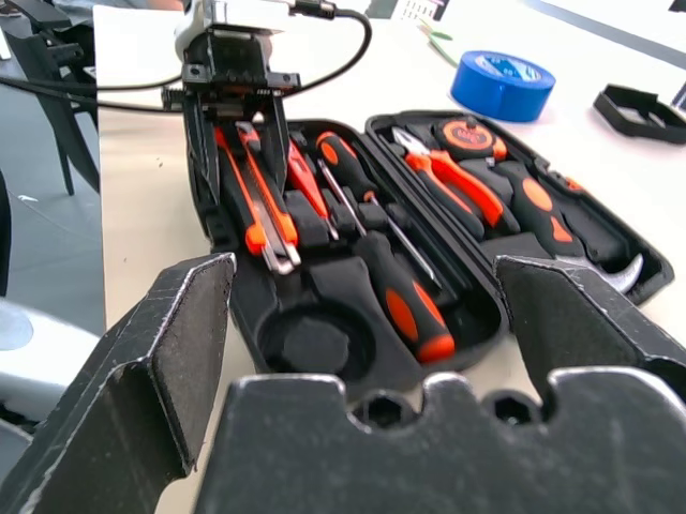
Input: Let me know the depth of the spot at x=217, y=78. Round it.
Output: 0.25m
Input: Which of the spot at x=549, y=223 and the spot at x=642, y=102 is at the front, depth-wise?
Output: the spot at x=549, y=223
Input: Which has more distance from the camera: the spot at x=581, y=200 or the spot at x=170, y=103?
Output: the spot at x=581, y=200
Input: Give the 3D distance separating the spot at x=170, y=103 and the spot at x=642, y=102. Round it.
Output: 0.64m
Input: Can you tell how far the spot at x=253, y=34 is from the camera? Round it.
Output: 0.26m
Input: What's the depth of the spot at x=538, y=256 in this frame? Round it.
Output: 0.28m
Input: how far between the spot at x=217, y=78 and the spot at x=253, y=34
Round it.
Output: 0.04m
